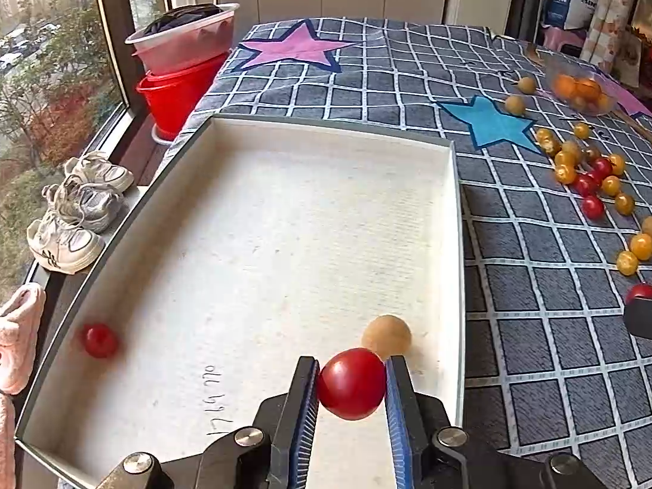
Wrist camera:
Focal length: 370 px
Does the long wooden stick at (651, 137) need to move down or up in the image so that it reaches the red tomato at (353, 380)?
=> down
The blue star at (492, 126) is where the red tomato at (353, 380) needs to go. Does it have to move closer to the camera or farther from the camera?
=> farther
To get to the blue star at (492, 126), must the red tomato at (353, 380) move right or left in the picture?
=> right
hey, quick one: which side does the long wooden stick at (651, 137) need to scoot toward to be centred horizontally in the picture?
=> left
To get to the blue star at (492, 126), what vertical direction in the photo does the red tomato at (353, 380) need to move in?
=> up
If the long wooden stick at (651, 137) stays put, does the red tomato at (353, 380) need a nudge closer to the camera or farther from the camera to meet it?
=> farther
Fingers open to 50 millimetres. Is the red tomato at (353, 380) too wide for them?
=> no
